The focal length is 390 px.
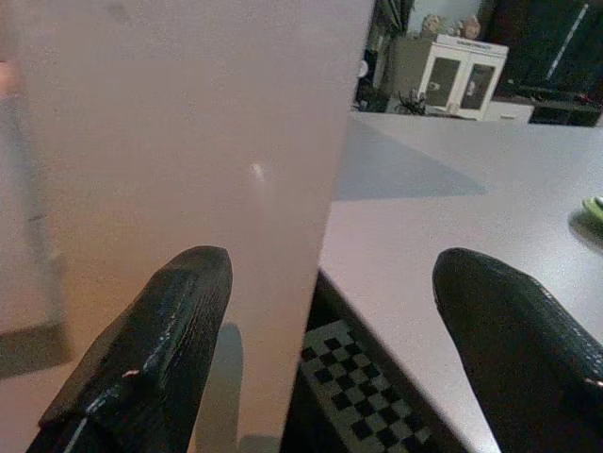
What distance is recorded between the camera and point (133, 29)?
0.09 metres

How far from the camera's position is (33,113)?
90mm

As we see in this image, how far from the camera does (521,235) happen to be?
1.191ft

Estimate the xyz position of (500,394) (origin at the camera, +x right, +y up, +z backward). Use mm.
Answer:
(38, -33, -74)

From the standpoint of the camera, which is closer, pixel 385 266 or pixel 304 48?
pixel 304 48

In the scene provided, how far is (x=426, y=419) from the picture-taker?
7.16 inches

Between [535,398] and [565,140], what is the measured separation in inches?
40.66

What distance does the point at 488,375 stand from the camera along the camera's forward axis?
7.8 cm

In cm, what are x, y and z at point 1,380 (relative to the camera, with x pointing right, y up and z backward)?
(-10.0, -5.1, -12.5)

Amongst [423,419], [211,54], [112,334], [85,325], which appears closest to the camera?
[112,334]

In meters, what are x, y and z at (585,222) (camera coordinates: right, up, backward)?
(0.309, 0.003, -0.422)

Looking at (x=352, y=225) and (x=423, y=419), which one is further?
(x=352, y=225)

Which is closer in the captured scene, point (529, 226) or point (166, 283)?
point (166, 283)

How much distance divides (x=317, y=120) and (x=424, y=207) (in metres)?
0.29

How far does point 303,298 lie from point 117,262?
0.244ft

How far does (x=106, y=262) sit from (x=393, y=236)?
0.24 metres

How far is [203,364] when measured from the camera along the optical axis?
78 millimetres

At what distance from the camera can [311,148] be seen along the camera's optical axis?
0.412ft

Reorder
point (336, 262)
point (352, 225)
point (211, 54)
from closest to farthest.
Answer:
point (211, 54) → point (336, 262) → point (352, 225)

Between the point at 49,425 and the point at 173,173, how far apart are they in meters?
0.07

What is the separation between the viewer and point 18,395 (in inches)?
5.13

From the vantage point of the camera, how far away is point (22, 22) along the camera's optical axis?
3.19 inches
